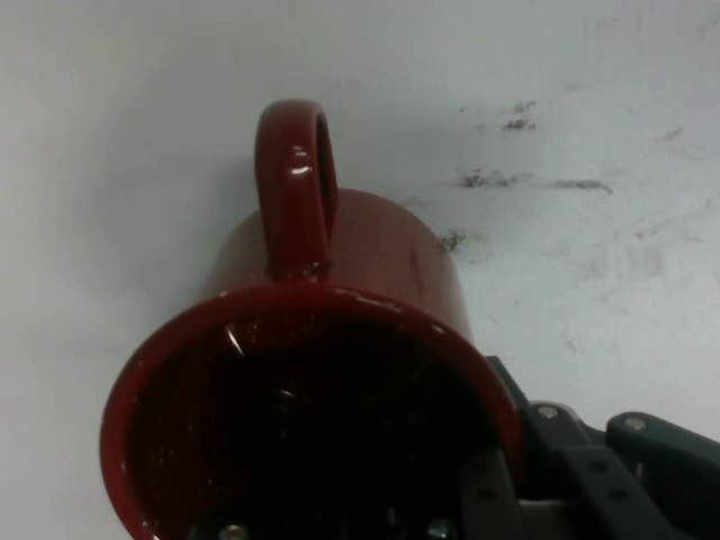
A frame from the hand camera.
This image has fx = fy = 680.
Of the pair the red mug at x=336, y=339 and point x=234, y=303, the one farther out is the red mug at x=336, y=339.
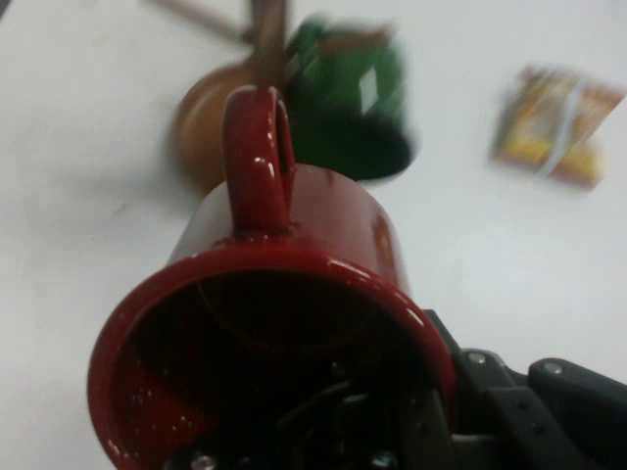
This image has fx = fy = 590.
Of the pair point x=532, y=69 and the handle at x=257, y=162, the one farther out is point x=532, y=69.
